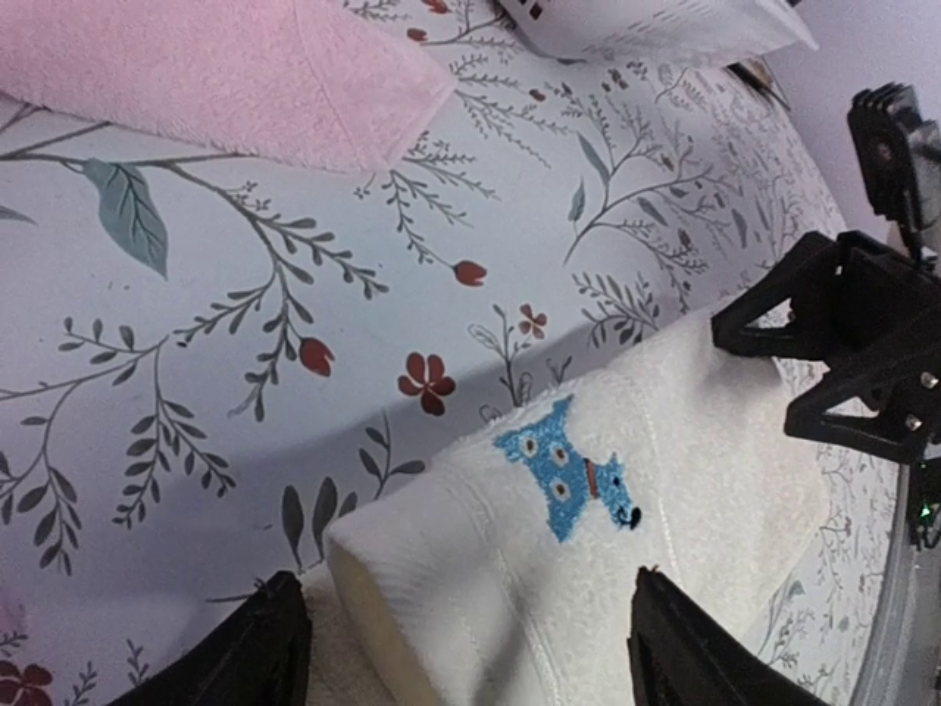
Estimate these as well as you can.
What is the remaining forward travel for the fingers to reach the towel at <291, 81>?
=> Approx. 0.087m.
Gripper needs to go left or right to reach the towel at <291, 81>?
=> Left, no doubt.
To aim the TCP right at the towel at <291, 81>, is that up or down in the image?
=> The answer is up.
